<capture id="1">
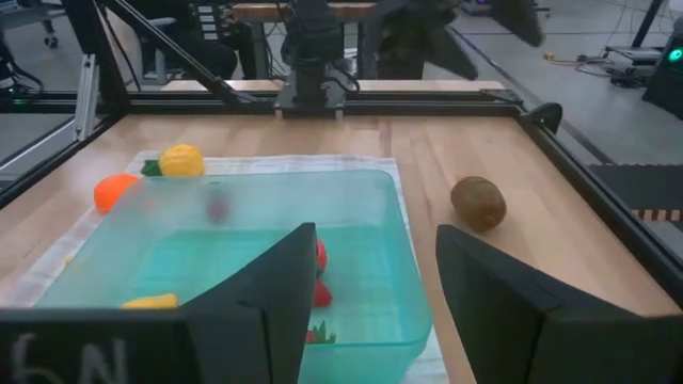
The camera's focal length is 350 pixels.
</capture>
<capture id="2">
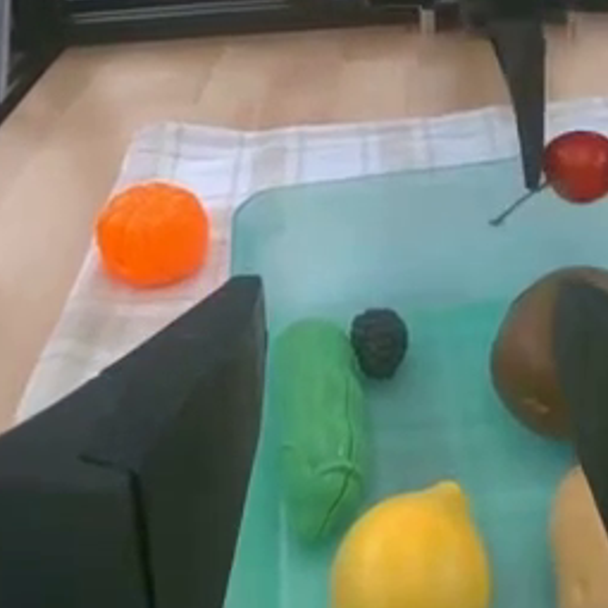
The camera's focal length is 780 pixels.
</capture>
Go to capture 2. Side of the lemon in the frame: right.
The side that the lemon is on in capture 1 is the left.
